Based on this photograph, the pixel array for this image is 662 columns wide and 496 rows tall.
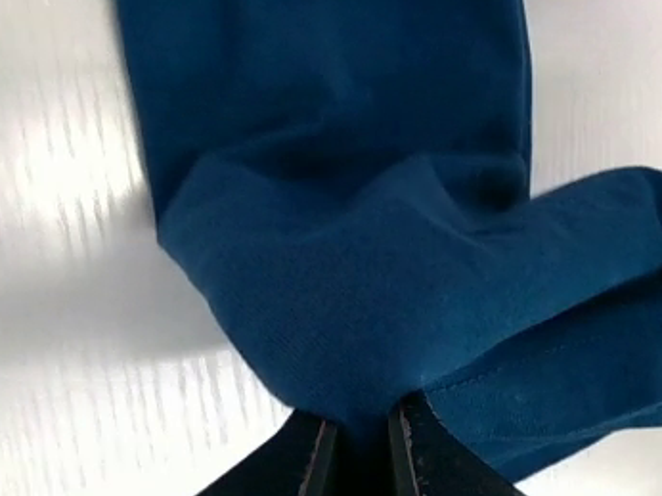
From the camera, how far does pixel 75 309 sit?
217 mm

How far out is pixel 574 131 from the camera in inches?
11.22

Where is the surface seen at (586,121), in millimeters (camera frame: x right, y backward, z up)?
(97, -287, 48)

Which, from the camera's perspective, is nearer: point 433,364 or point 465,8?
point 433,364

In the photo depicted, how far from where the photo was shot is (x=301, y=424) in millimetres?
109

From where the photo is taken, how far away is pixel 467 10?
24.6 centimetres

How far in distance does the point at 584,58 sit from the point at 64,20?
18.5 centimetres

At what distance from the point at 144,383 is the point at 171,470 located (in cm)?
3.0

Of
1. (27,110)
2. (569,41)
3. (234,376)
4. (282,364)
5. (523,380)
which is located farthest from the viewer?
(569,41)

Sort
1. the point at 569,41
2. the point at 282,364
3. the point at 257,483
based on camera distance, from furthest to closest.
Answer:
the point at 569,41, the point at 282,364, the point at 257,483

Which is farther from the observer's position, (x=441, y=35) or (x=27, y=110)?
(x=441, y=35)

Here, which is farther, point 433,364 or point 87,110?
point 87,110

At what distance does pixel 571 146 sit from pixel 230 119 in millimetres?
135

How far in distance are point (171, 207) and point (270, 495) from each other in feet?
0.484

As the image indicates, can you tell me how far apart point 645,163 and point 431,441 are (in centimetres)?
23.8

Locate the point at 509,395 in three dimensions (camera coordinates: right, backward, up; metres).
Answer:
(0.038, -0.162, -0.033)

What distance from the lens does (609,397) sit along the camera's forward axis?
168 mm

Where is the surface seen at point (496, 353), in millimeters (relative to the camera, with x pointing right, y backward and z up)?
(35, -162, -23)

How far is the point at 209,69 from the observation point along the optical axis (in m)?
0.222

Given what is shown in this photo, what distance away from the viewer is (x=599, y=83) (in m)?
0.290

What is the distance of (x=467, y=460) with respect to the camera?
9.3cm

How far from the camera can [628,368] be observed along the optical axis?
0.171m

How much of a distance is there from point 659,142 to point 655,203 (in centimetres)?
14.6
